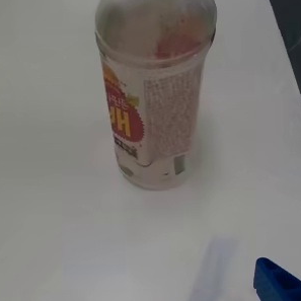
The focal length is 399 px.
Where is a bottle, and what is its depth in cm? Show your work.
Position in the image: (154, 47)
Endpoints: (96, 22), (210, 47)
Apparent span = √((210 − 96)² + (47 − 22)²) = 117 px
True span ≈ 6.4 cm
Depth = focal length × true span ÷ apparent span = 399 × 6.4 ÷ 117 = 21.8 cm
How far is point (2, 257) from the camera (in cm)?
31.4
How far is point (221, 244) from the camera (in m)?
0.300
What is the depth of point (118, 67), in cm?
22.3
